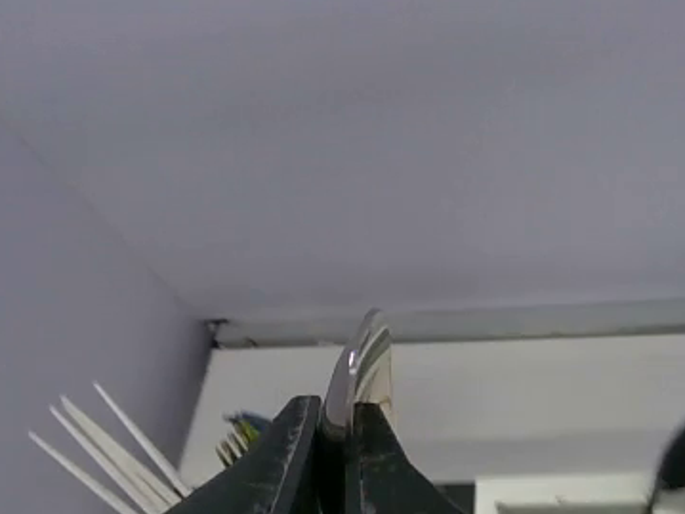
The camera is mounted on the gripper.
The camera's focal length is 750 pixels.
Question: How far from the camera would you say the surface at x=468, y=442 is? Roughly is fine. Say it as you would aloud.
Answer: Fifty-three centimetres

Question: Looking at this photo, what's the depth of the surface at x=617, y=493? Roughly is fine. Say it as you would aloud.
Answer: Thirty-four centimetres

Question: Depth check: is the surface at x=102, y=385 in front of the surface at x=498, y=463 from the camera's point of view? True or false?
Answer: False

